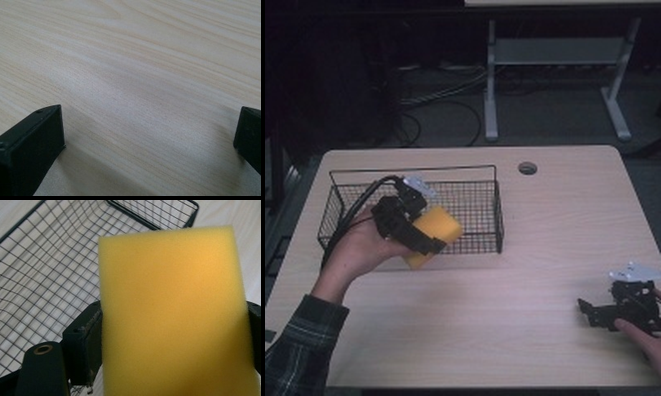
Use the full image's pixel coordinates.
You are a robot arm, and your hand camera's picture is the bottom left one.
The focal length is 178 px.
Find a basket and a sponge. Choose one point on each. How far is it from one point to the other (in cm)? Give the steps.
Basket: pixel (37, 277), depth ~ 24.3 cm
Sponge: pixel (171, 313), depth ~ 8.2 cm
Gap in the image plane ~ 17.6 cm
Depth gap = 24.3 - 8.2 = 16.1 cm
Distance = sqrt(gap in the image plane**2 + depth gap**2) = sqrt(17.6**2 + 16.1**2) = 23.9 cm
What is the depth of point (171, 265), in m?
0.085
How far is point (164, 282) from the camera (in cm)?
8.4
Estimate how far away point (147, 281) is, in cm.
8.4
